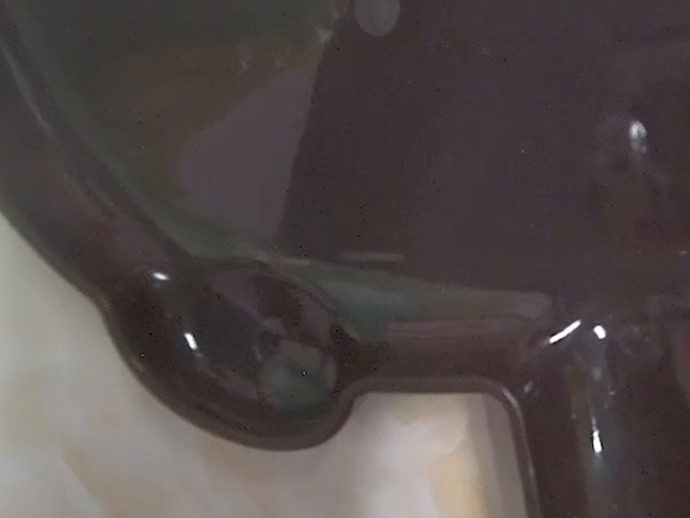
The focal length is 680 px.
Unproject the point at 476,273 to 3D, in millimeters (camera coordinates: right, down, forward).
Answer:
(17, 2, 88)

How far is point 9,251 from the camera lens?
12.0 centimetres

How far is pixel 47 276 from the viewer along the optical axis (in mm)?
118

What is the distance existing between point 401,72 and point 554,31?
0.020 m

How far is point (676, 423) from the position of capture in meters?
0.076

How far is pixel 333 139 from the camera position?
0.096 m

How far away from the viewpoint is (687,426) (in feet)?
0.249

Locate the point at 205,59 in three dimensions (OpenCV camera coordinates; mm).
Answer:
(-16, -24, 103)

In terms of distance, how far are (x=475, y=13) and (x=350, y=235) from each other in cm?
3.1

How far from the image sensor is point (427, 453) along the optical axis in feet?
0.312

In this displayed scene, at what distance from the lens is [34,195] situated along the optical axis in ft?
0.382

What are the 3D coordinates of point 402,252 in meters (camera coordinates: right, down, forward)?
(0.008, -0.001, 0.093)

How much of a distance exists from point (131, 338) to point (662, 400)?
0.235 feet

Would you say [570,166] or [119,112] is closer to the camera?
[570,166]

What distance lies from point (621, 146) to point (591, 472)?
0.038 m

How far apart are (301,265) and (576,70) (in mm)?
44

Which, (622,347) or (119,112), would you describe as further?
(119,112)

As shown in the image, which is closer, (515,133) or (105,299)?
(515,133)

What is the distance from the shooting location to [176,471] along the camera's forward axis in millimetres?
114

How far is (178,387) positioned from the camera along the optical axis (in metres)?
0.104

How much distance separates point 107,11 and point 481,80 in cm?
5.1
